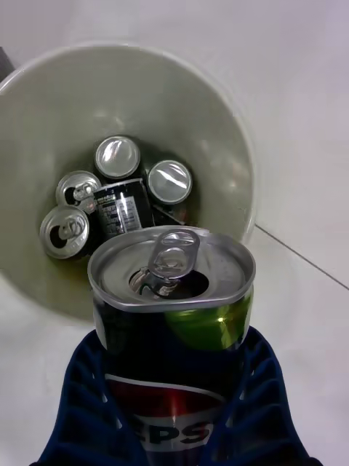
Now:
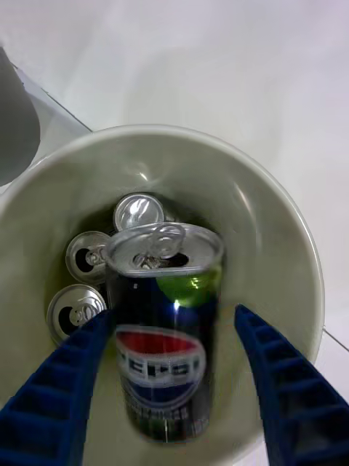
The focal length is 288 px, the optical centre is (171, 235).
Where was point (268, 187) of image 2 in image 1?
[201, 85]
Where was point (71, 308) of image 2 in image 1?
[59, 226]
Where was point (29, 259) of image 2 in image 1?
[20, 179]
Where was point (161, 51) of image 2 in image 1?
[134, 31]
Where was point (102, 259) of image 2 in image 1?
[87, 195]
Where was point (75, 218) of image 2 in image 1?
[61, 158]
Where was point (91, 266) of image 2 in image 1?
[79, 201]
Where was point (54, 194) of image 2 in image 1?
[35, 118]
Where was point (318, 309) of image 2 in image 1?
[251, 176]
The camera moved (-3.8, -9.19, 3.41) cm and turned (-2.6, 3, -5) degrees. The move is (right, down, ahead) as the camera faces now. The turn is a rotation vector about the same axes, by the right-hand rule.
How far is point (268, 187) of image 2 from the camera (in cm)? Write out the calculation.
Same point in image 1: (201, 85)
Lens distortion: small
With the camera's turn undone = (201, 85) rotated by (2.6, -3, 5) degrees = (200, 71)
Disparity in y = 71 - 187 = -116 px
Pixels from centre = 71 - 235 = -164 px
Depth = (focal length · move down - pixels from centre · move ahead) / disparity = (288 · (-9.19) - (-164) · 3.41) / (-116) = (-2646.72 - (-559.24)) / (-116) = -2087.48 / (-116) = 18.0 cm
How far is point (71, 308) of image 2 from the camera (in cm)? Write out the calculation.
Same point in image 1: (59, 226)
Lens distortion: small
With the camera's turn undone = (59, 226) rotated by (2.6, -3, 5) degrees = (43, 202)
Disparity in y = 202 - 308 = -106 px
Pixels from centre = 202 - 235 = -33 px
Depth = (focal length · move down - pixels from centre · move ahead) / disparity = (288 · (-9.19) - (-33) · 3.41) / (-106) = (-2646.72 - (-112.53)) / (-106) = -2534.19 / (-106) = 23.9 cm
